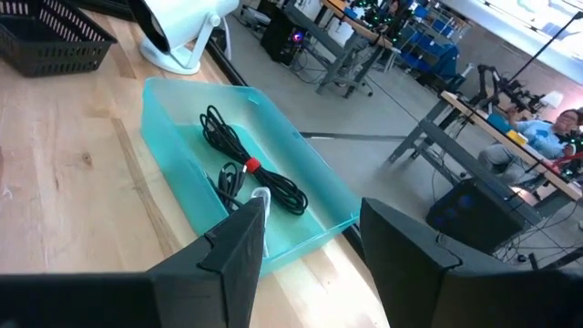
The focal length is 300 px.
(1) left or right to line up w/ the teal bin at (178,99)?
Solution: Left for the teal bin at (178,99).
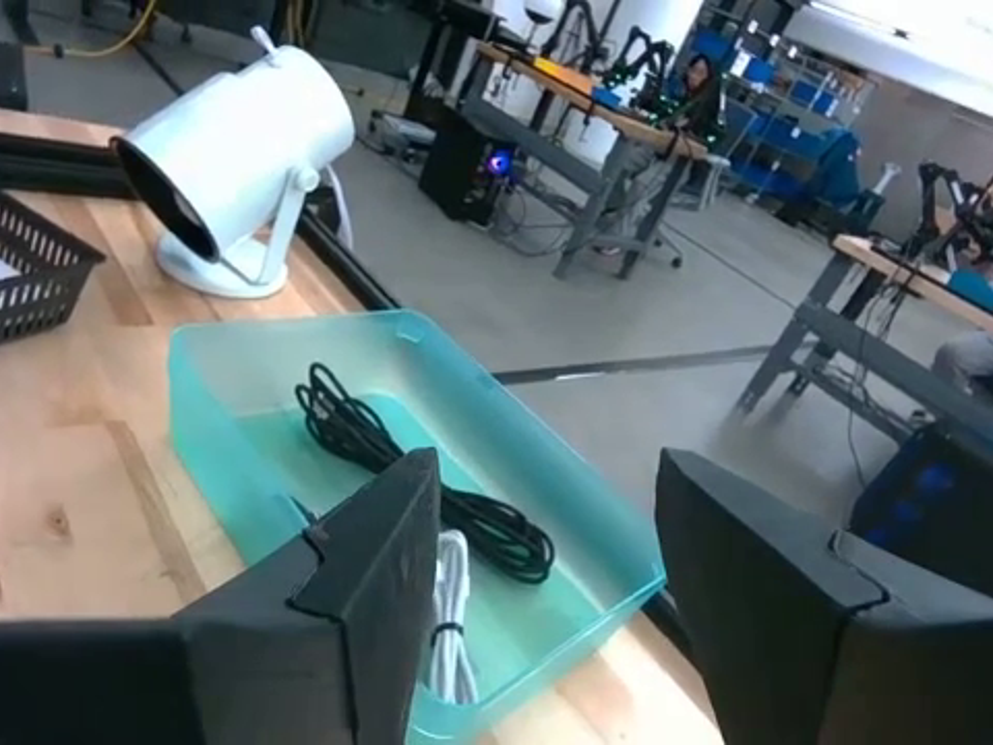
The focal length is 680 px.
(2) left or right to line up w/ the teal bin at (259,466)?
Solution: Left for the teal bin at (259,466).
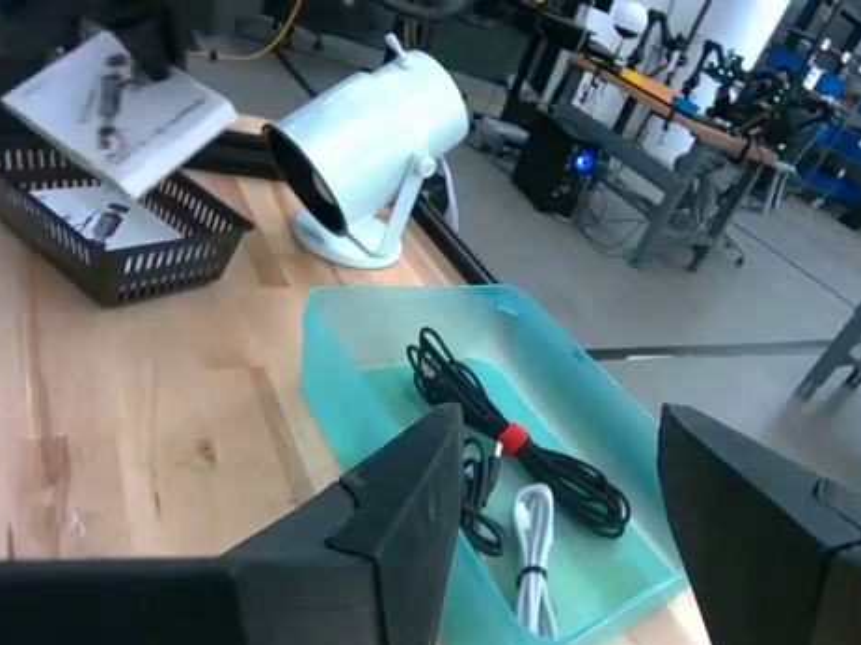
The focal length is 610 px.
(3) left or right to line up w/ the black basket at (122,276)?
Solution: Left for the black basket at (122,276).
